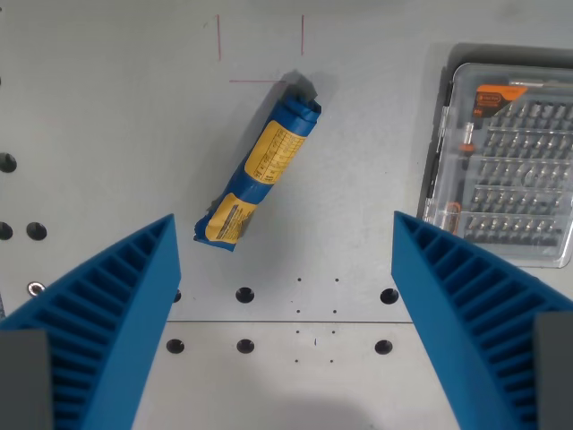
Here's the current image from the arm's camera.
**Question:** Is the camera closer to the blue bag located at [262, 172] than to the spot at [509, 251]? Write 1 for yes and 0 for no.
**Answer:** 1

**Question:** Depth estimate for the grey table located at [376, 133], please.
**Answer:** 0.459 m

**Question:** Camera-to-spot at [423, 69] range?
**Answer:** 0.436 m

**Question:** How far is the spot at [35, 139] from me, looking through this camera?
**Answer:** 0.453 m

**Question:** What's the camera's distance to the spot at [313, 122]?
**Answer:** 0.422 m

